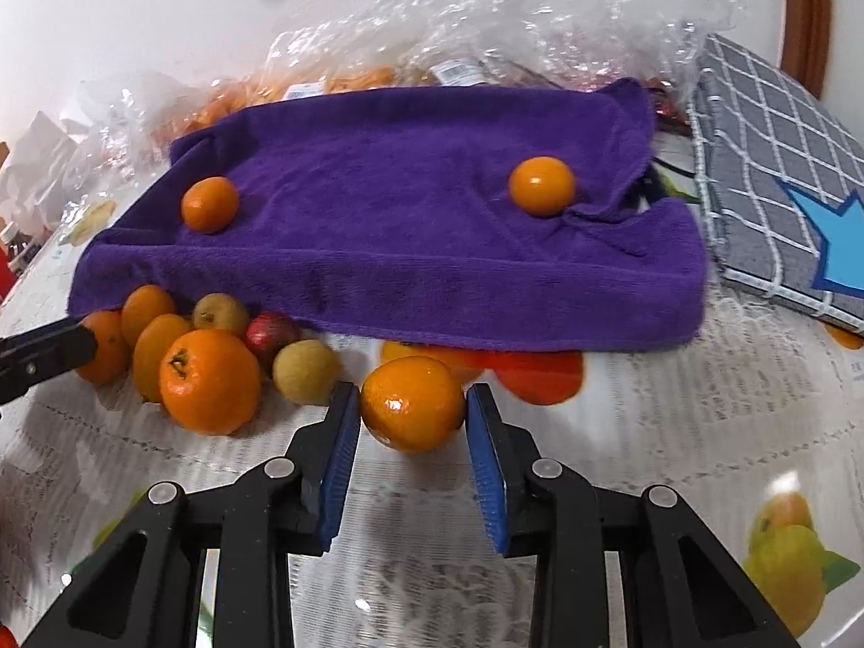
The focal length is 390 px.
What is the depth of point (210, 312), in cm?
15.5
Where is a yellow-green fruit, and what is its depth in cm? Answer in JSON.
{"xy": [304, 371], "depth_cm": 13.7}
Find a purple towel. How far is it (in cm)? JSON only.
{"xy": [378, 221], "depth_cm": 21.7}
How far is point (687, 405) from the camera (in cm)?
12.2
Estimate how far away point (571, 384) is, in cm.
13.8
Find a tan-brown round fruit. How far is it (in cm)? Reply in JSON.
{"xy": [216, 310], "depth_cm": 15.7}
